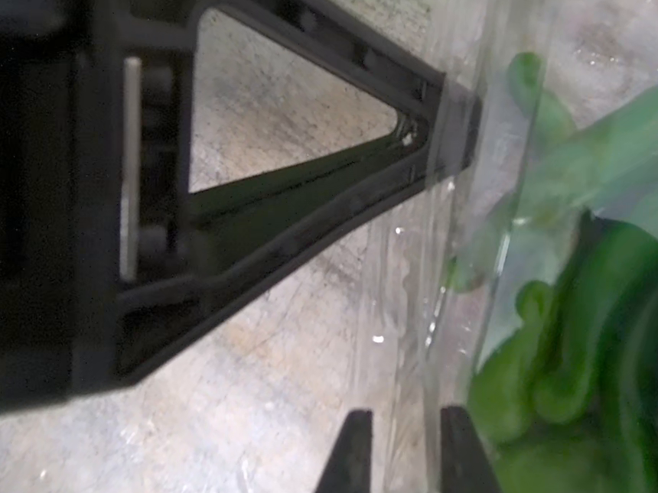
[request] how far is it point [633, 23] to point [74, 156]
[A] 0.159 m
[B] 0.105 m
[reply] A
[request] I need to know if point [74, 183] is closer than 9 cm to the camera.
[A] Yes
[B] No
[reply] A
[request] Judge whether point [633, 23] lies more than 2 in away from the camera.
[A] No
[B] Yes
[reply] B
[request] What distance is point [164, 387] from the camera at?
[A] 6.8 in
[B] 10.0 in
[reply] A
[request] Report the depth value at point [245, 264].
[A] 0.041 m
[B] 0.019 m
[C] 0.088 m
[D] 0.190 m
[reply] C
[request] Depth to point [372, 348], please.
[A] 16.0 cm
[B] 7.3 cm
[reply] A
